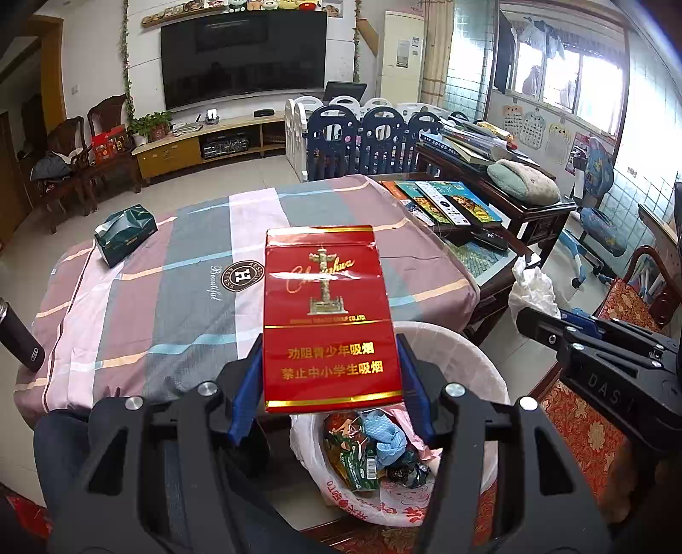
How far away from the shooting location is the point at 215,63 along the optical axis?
67.87 inches

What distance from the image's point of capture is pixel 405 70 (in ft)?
6.71

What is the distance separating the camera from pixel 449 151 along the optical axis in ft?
2.48

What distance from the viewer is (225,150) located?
82.08 inches

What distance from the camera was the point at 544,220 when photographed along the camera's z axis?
0.66 m

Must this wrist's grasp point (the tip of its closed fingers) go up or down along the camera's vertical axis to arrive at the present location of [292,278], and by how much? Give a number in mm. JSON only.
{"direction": "up", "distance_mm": 33}

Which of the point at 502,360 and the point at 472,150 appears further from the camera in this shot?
the point at 502,360

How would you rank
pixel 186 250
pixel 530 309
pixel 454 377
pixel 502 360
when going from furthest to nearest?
pixel 502 360 → pixel 186 250 → pixel 454 377 → pixel 530 309

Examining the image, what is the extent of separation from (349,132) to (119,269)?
1587 mm

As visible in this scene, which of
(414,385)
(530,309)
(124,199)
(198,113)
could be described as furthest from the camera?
(198,113)

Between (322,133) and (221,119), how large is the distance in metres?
1.36

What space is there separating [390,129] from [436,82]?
4.735 ft

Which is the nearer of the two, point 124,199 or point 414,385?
point 414,385

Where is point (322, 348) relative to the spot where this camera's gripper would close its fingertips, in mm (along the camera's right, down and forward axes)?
(-3, -4, -27)

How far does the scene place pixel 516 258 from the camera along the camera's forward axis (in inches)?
20.61

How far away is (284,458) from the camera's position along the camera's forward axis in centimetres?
57.8

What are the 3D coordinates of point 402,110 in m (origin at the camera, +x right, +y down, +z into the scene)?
(0.749, -1.705, 2.272)

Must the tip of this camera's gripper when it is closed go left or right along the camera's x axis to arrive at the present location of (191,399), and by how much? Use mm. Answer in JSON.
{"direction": "left", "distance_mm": 44}

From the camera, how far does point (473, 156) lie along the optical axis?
647mm

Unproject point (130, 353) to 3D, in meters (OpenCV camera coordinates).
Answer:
(-0.314, 0.126, 0.309)

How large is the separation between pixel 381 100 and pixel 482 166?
2.10 m

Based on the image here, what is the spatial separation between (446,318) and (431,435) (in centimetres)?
39.5

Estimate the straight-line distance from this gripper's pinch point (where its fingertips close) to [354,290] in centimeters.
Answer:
3.2

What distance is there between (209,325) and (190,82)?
265.6cm

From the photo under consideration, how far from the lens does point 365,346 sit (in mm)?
106

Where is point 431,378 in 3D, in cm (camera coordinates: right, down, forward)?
(3.6, 3.7, 8.4)

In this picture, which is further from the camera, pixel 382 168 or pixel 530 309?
pixel 382 168
